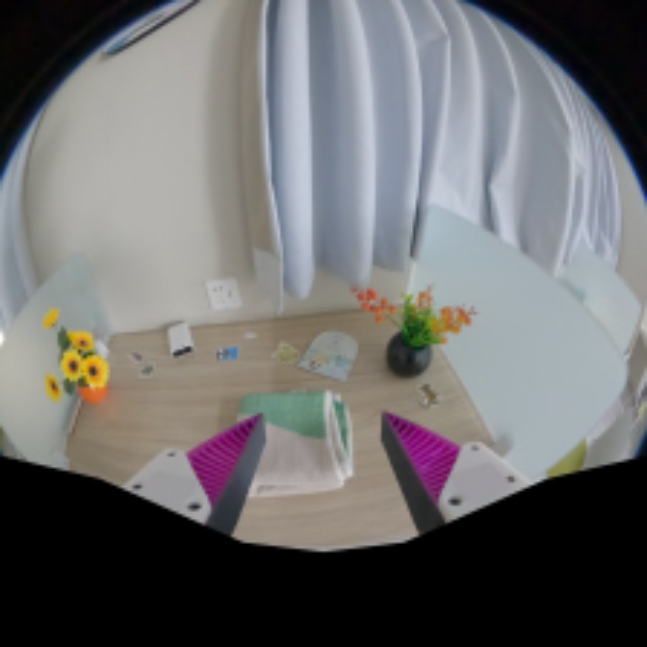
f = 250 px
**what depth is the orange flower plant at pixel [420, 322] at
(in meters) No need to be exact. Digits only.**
0.47

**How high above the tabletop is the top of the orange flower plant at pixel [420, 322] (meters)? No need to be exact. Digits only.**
0.21

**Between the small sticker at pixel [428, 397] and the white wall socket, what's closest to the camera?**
small sticker

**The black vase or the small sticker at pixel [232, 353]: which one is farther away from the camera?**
small sticker

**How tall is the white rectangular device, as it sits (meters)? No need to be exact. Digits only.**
0.03

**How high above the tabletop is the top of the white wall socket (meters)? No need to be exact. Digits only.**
0.13

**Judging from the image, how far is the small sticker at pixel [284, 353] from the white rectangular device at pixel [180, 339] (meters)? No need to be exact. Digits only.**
0.28

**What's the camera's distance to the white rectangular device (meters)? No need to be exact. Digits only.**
0.59

